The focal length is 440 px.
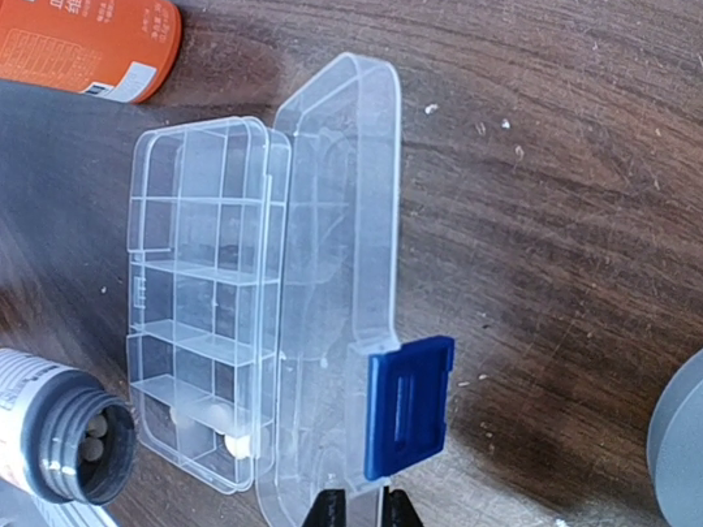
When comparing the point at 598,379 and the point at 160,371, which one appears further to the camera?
the point at 160,371

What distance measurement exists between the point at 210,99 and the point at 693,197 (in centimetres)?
16.4

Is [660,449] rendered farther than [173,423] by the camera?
No

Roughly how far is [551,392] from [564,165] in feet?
0.188

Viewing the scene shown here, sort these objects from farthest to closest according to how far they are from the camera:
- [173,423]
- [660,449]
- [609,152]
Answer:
[173,423] > [609,152] > [660,449]

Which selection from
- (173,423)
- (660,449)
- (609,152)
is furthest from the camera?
(173,423)

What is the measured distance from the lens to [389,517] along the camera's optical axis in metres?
0.077

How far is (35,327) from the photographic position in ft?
0.857

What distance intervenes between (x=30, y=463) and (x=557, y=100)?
19.1 cm

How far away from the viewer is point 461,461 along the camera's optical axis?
0.114m

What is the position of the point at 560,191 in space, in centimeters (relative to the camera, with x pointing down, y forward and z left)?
(-1.8, 10.0, -5.1)

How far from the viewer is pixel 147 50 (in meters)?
0.155

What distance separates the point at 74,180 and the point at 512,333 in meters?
0.240

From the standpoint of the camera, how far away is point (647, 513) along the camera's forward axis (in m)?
0.087

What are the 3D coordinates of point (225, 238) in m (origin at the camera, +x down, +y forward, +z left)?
(-0.008, 0.141, 0.041)

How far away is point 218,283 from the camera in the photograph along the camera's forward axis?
0.145 metres

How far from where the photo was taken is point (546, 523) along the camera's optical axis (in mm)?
101

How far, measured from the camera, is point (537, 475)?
4.05 inches

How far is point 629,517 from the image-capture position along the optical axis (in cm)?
8.9

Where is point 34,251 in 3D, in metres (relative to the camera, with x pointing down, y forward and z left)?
(-0.009, 0.257, 0.224)

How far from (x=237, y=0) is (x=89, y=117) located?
12.1 centimetres

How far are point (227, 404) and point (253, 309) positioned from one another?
3.9 cm

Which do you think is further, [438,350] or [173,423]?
[173,423]
